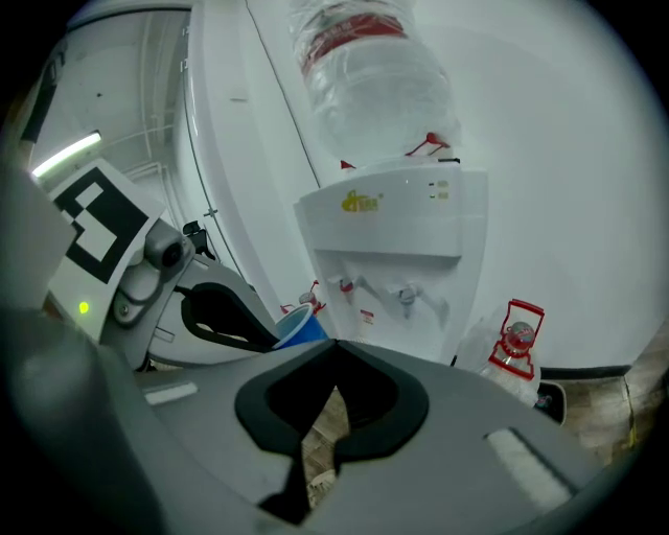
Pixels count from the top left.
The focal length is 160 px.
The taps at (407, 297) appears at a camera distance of 20.9 centimetres.
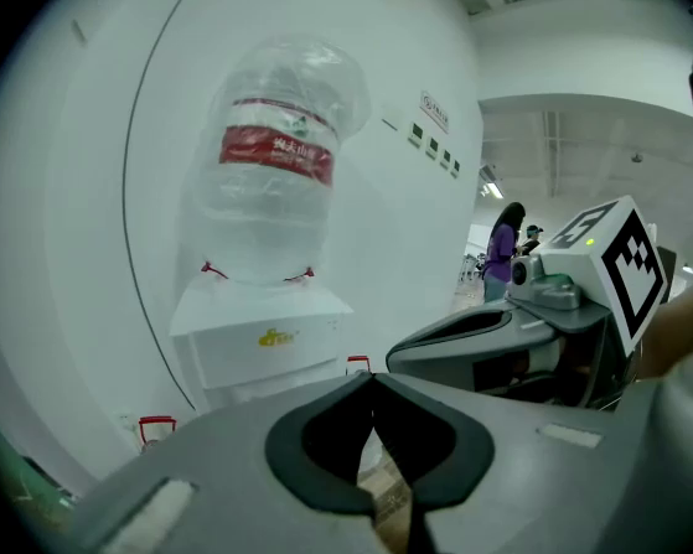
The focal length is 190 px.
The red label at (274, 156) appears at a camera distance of 22.9 centimetres.
